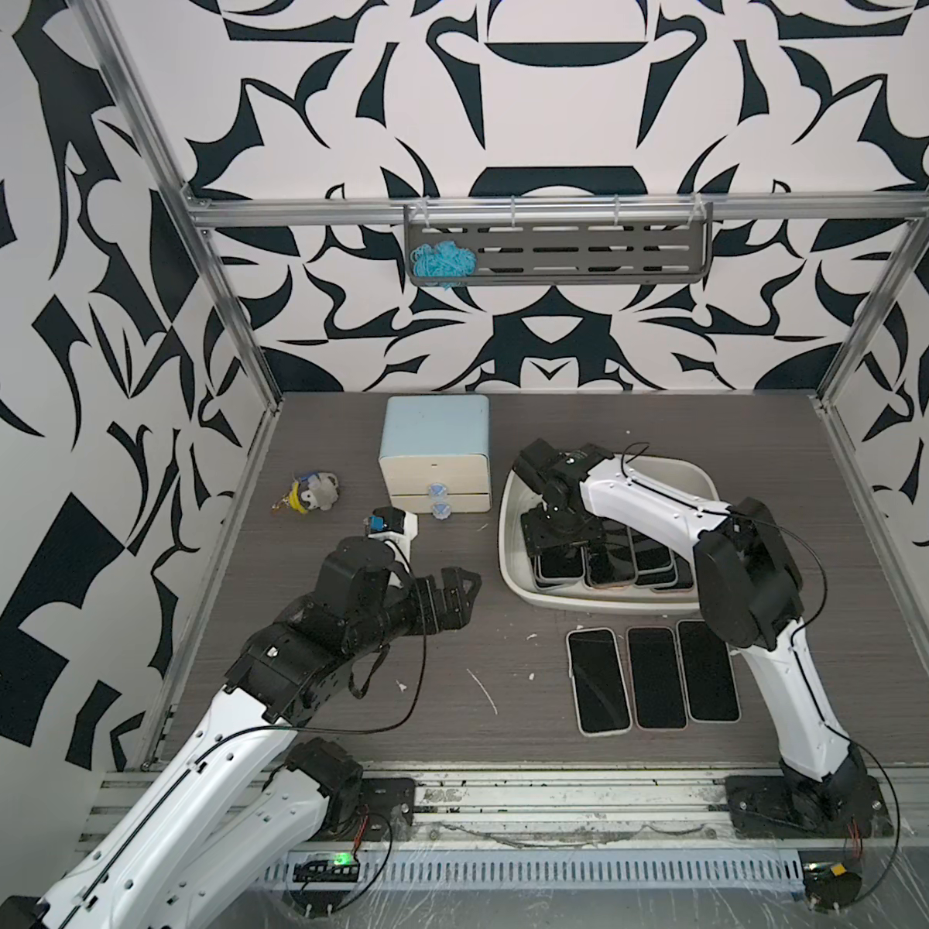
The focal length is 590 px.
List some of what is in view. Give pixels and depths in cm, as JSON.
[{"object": "black phone white case", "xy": [655, 667], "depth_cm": 86.2}, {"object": "teal crumpled cloth", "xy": [444, 259], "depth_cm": 92.2}, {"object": "white ventilated cable duct", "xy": [537, 867], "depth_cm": 71.7}, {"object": "small plush toy keychain", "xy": [315, 489], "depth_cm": 101.4}]
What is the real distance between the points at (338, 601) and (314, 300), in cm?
72.9
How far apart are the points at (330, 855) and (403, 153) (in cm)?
97.5
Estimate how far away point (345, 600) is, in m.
0.533
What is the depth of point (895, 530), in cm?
106.8
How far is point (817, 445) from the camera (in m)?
1.165
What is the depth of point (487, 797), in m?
0.769
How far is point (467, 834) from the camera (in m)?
0.742
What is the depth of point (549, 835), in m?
0.744
